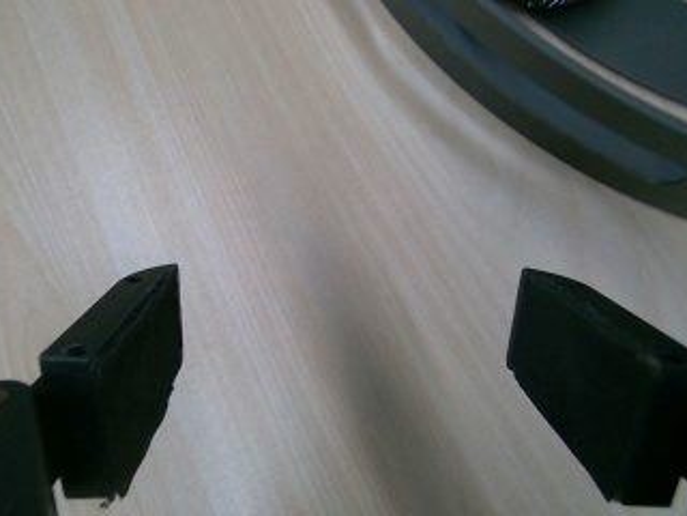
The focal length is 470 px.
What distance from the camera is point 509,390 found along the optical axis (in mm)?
151

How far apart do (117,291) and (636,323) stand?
88mm

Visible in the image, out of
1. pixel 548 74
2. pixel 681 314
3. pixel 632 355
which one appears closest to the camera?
pixel 632 355

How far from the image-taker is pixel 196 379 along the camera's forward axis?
156 mm

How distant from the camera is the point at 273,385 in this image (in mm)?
155

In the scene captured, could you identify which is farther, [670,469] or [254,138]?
[254,138]

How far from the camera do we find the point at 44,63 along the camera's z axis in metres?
0.174

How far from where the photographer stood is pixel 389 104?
6.49 inches

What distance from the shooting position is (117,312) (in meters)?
0.074

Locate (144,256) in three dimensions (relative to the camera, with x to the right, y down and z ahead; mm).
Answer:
(-72, 0, 162)

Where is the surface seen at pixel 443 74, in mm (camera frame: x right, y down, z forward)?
(34, -64, 166)

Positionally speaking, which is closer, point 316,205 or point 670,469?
point 670,469

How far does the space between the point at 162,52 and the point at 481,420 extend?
173 millimetres

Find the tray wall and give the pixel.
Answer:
(574, 123)

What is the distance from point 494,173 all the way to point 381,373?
0.076 m

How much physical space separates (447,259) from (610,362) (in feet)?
0.278

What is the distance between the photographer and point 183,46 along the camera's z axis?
172 millimetres

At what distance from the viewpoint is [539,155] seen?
0.160 meters
